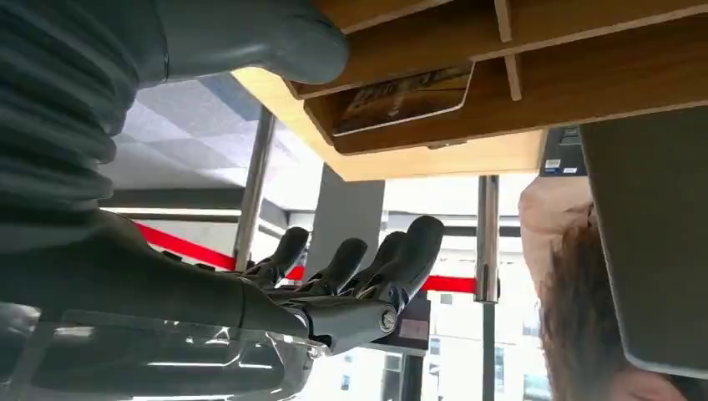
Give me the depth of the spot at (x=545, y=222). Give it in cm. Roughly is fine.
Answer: 76 cm
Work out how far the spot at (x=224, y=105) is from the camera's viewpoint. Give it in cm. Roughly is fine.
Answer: 183 cm
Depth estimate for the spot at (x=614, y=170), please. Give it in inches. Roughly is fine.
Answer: 7 in
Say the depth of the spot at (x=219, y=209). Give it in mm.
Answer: 3120 mm
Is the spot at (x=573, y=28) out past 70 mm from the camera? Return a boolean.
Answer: true
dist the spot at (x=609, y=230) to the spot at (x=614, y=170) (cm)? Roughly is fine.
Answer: 3 cm
